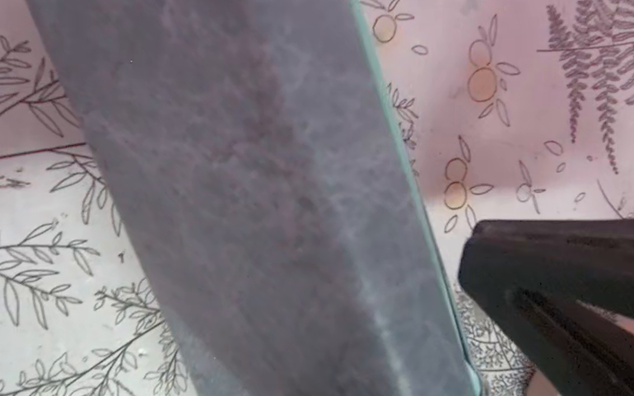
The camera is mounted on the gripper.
Q: Can you tell me whether point (30, 269) or point (595, 20) is closer to the camera?
A: Between point (30, 269) and point (595, 20), the one that comes first in depth is point (30, 269).
Q: Are the camera and point (559, 151) less than 300 millimeters apart?
A: Yes.
Q: From the camera, how far is point (459, 145)?
A: The picture puts point (459, 145) at a depth of 187 millimeters.
Q: Range to point (494, 156)?
A: The camera is separated from point (494, 156) by 194 millimeters.
Q: Depth to point (622, 341), please.
A: Point (622, 341) appears at a camera distance of 136 millimeters.
